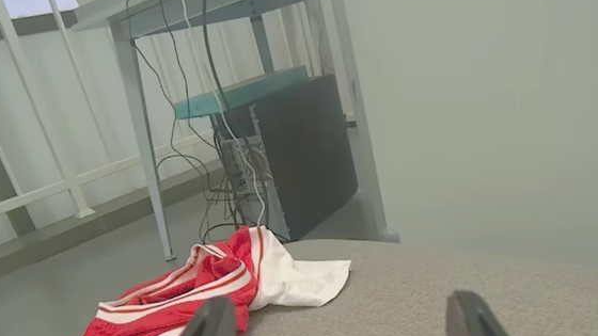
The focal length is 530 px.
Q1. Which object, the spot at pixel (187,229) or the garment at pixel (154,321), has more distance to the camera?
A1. It's the spot at pixel (187,229).

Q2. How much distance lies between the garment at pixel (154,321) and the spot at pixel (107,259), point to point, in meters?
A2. Roughly 1.804 m in a straight line.

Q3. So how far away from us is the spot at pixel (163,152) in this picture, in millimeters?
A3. It's 2834 mm away.

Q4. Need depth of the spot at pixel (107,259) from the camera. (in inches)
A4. About 81.0 in.

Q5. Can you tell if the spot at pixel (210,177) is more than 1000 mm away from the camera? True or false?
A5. true

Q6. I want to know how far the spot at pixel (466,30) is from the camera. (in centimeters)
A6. 72.7 cm, roughly.

